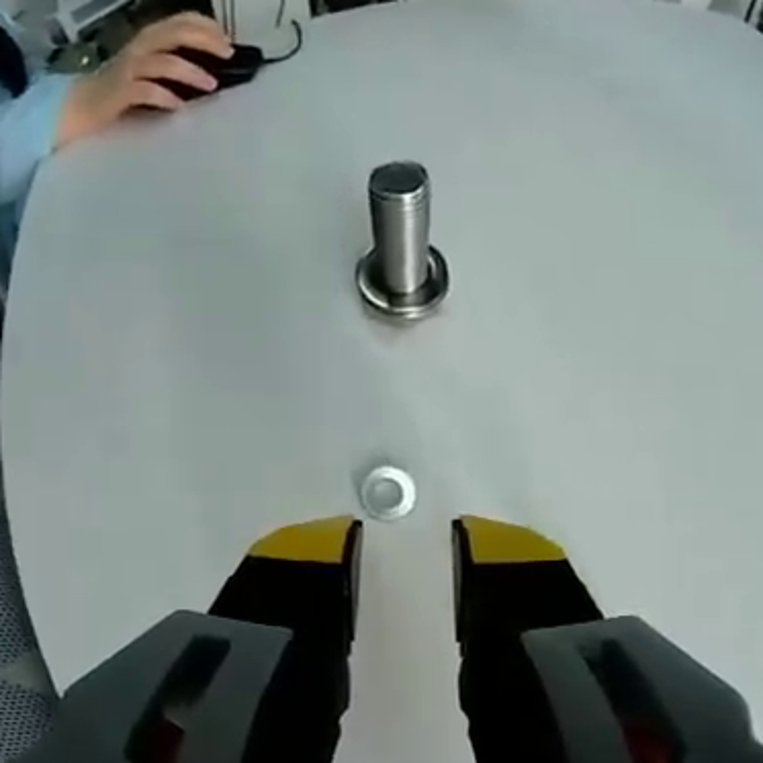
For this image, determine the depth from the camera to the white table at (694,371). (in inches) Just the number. 6.4
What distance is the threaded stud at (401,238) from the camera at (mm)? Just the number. 139
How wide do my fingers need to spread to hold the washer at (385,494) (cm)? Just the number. 2.0
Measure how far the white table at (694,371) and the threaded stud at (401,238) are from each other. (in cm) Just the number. 14.4
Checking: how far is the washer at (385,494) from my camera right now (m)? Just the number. 0.146
